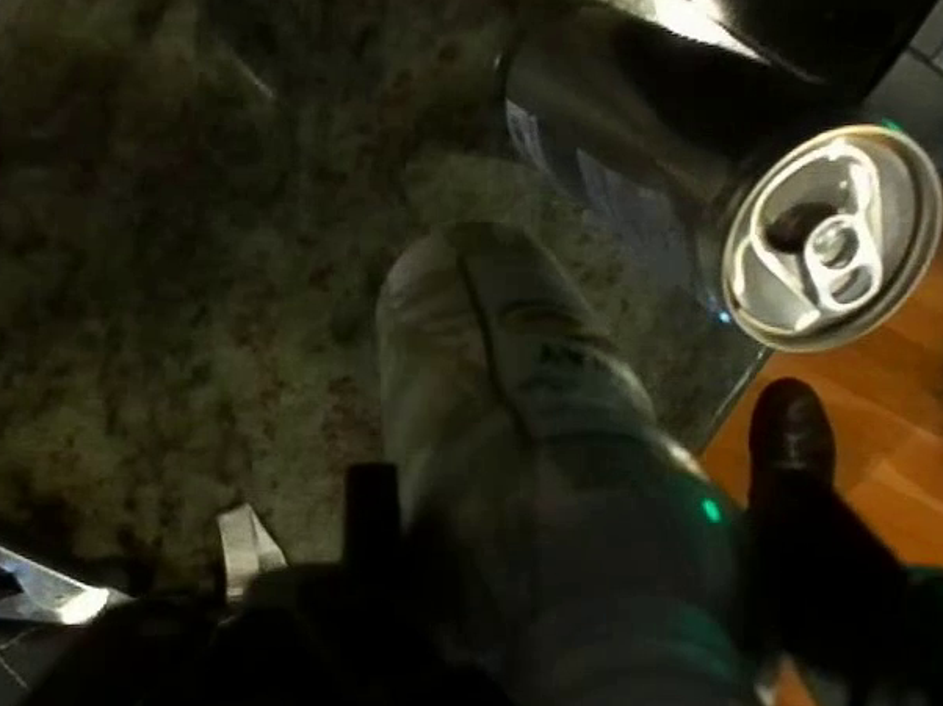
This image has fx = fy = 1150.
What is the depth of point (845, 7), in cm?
39.8
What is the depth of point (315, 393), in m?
0.42
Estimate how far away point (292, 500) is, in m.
0.44
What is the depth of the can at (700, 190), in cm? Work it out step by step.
Actual size ≈ 5.8 cm
Opposite edges: (652, 271), (775, 67)
Size in the image = √((775 − 652)² + (271 − 67)²) = 238 px
Distance from the camera = focal length × actual size ÷ size in the image = 1150 × 5.8 ÷ 238 = 28.0 cm
